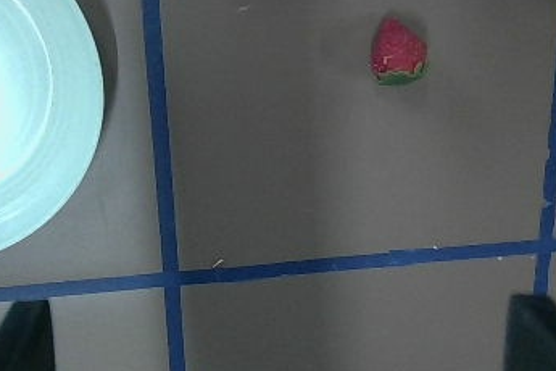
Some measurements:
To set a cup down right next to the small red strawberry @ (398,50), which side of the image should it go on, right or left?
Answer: right
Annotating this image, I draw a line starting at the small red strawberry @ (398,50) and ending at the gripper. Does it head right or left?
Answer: left
